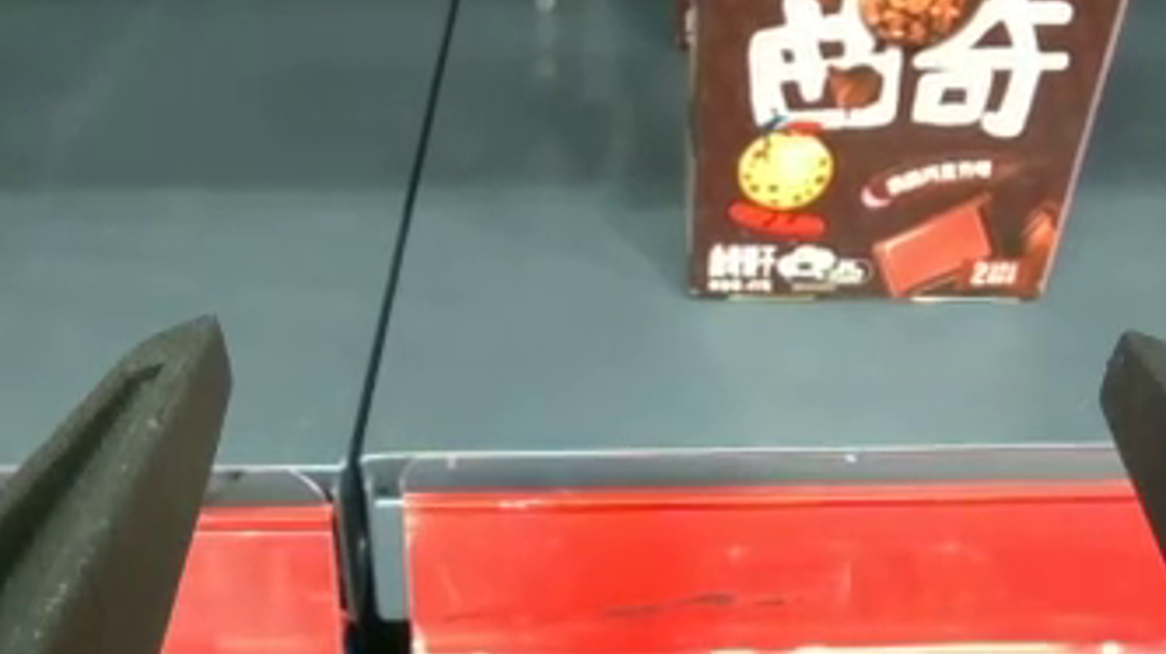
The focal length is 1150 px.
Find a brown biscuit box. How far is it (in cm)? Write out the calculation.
Position in the image: (915, 29)
Edges: (698, 31), (1115, 31)
Apparent size = 1115 − 698 = 417 px
True size ≈ 9.1 cm
Distance from the camera = focal length × true size / apparent size = 1150 × 9.1 / 417 = 25.1 cm
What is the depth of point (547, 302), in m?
0.298
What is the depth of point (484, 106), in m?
0.387
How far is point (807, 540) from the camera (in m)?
0.252
